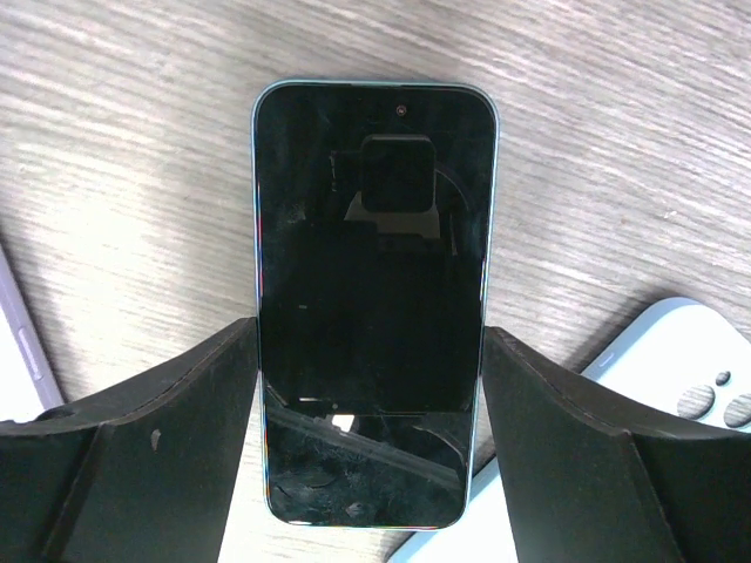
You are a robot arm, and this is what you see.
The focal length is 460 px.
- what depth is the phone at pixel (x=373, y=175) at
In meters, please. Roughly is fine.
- 0.13m
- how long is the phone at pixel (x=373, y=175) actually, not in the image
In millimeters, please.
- 145mm
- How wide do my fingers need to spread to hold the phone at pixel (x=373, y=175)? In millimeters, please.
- 70mm
